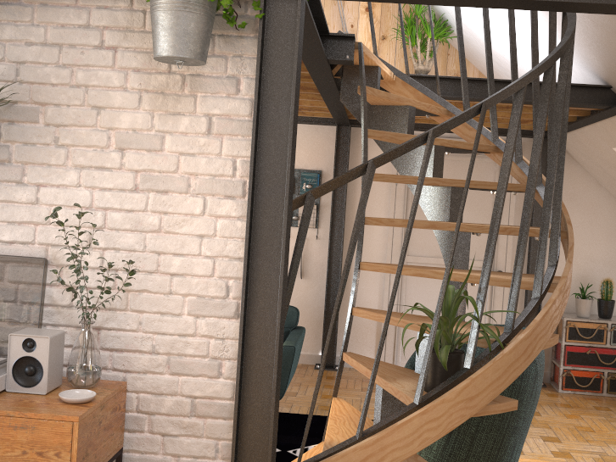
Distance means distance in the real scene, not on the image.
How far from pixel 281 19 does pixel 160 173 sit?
2.24 feet

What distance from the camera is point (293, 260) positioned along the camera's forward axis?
9.23 feet

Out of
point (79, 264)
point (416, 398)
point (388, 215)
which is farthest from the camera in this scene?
point (388, 215)

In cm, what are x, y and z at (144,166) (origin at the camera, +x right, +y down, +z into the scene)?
(-58, -23, 267)

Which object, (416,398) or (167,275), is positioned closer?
(167,275)

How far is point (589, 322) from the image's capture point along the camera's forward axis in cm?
713

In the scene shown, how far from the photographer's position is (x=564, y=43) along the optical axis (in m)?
3.19

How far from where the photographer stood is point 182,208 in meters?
2.67

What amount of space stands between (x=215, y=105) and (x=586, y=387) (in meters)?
5.42

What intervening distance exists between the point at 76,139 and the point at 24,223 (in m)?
0.36

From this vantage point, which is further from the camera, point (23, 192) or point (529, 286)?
point (529, 286)

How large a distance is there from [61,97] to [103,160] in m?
0.27

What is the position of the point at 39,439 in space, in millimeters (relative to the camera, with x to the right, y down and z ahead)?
(-791, 615, 2268)

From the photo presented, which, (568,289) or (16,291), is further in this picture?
(568,289)

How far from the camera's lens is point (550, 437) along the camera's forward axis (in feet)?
18.0

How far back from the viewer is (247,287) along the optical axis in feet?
8.53

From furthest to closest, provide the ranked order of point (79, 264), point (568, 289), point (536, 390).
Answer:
point (536, 390), point (568, 289), point (79, 264)

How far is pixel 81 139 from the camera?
269 centimetres

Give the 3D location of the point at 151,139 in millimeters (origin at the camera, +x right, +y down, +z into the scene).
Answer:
(-551, -324, 2666)

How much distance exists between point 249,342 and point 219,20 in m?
1.13

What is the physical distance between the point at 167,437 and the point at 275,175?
3.31 feet

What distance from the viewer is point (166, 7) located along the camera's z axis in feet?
7.77

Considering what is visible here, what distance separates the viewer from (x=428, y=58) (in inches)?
260
